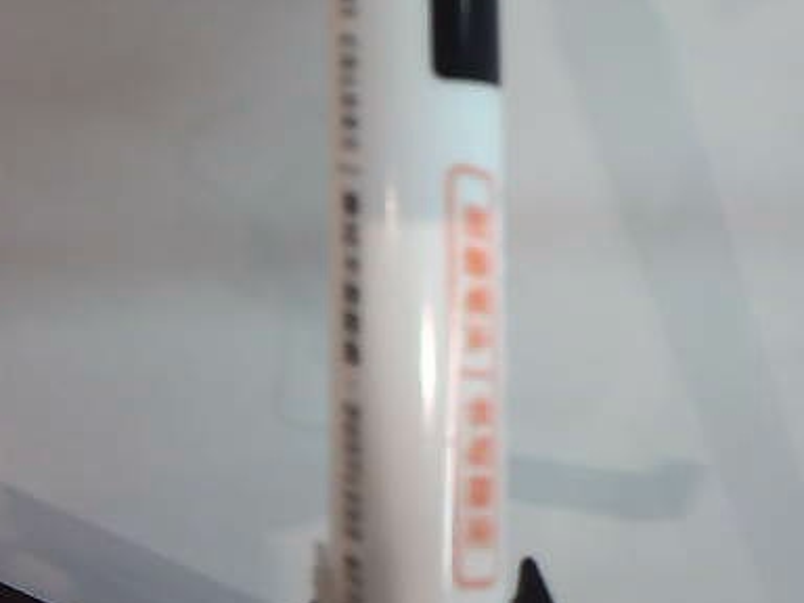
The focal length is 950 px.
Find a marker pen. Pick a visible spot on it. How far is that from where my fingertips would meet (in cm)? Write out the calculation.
Where the fingertips would meet: pixel (442, 581), depth ≈ 9.6 cm
Marker pen: pixel (411, 237), depth ≈ 8.5 cm
Ahead = object depth − fingertip depth = 8.5 − 9.6 = -1.1 cm
Right of the fingertips ≈ -0.2 cm
Down from the fingertips ≈ -3.5 cm
Total distance = √(ahead² + right² + down²) = √((-1.1)² + (-0.2)² + (-3.5)²) = 3.7 cm
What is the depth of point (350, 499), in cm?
8.5
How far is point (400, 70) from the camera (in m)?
0.09
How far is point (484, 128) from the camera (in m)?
0.09
